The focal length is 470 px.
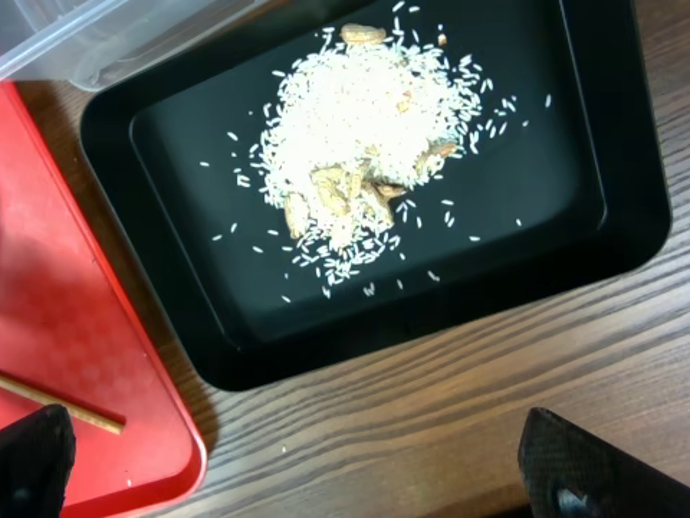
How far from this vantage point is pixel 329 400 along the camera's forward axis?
0.327 metres

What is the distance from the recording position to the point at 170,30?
0.249 meters

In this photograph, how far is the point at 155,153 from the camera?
27.1cm

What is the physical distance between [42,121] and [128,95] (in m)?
0.070

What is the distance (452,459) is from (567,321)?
126mm

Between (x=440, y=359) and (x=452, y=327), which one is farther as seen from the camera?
(x=440, y=359)

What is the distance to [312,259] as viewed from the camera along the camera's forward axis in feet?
0.961

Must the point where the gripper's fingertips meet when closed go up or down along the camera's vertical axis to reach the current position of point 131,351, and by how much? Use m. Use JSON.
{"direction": "down", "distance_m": 0.030}

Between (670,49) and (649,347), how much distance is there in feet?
0.579

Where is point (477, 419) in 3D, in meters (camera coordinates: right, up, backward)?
(0.091, -0.111, -0.332)

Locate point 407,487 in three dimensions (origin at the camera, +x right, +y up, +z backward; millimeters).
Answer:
(45, -168, -349)

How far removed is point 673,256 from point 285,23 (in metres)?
0.264

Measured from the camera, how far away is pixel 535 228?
0.949ft

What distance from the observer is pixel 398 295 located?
0.301m

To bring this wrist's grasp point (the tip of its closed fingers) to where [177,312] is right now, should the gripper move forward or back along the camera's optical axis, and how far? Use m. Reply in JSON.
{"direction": "forward", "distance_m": 0.177}

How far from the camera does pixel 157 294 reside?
0.845ft

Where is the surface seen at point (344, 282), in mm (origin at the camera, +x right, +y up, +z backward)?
(-1, -15, -298)

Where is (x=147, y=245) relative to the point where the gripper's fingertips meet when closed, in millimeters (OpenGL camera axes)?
(-104, 43, -166)

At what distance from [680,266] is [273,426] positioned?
0.280 metres

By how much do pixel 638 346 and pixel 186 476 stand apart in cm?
32.4

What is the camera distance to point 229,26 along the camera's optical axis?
250 mm

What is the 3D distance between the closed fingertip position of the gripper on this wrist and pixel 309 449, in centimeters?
26.7

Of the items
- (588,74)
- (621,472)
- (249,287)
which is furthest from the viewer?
(249,287)

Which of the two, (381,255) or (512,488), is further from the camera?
(512,488)

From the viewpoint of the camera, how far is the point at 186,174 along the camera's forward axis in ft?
0.903

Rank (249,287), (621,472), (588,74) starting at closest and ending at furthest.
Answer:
(621,472)
(588,74)
(249,287)
